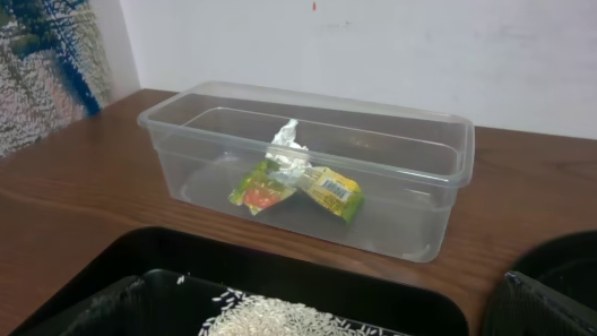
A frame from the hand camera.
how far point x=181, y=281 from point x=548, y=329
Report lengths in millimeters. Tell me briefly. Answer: Around 294 mm.
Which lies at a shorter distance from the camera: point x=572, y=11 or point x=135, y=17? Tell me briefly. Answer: Point x=572, y=11, I think.
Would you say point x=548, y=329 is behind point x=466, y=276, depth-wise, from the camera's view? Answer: No
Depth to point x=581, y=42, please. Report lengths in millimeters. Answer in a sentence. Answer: I'd estimate 470 mm.
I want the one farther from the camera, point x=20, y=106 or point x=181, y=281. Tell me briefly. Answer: Point x=20, y=106, by depth.
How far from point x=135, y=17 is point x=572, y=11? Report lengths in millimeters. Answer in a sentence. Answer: They're about 694 mm apart.
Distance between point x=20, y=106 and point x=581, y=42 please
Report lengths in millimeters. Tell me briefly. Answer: Somewhere around 783 mm.
